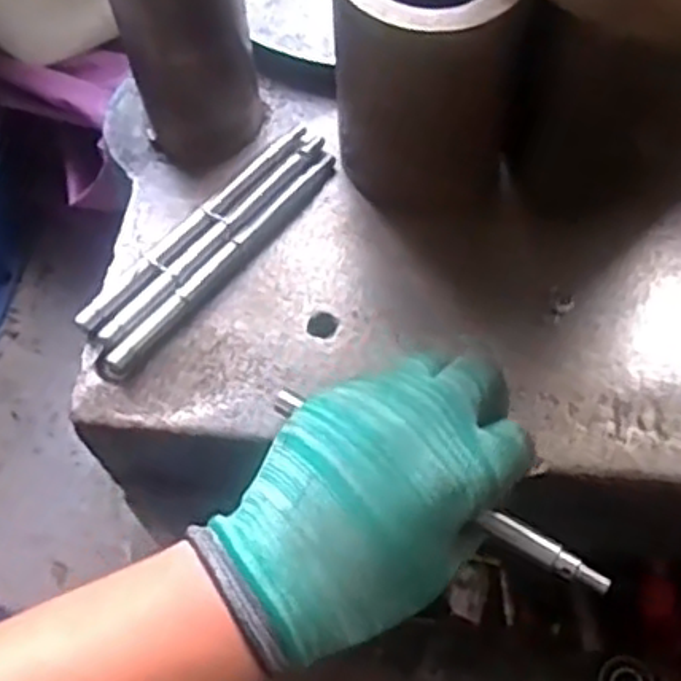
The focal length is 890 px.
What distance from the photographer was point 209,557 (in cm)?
35.4

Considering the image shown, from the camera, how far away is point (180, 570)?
351 mm

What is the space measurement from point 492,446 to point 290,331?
138 mm

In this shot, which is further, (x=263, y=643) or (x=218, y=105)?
(x=218, y=105)

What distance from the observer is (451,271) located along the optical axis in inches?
18.74

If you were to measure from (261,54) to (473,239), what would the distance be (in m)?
0.17

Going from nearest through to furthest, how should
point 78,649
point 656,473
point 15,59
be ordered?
point 78,649 < point 656,473 < point 15,59

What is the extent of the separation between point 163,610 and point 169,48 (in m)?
0.26

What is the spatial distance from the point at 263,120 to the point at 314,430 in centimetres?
22.1

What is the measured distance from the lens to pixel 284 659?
0.35 meters

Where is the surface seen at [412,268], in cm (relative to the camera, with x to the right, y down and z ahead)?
(3.8, -3.8, 46.9)

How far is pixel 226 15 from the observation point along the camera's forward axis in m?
0.43

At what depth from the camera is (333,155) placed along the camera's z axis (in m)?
0.49

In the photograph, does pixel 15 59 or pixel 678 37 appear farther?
pixel 15 59

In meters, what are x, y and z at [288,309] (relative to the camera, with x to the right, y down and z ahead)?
(-0.026, -0.016, 0.458)

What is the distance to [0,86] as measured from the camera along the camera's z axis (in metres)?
0.85

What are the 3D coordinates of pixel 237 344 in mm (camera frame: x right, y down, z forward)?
(-51, 2, 447)

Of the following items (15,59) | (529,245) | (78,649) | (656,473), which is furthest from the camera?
(15,59)

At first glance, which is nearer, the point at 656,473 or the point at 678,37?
the point at 678,37

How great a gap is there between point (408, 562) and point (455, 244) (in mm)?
192

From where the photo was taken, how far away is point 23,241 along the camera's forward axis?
3.155 feet

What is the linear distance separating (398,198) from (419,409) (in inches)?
6.20

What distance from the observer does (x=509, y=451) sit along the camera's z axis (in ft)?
1.17
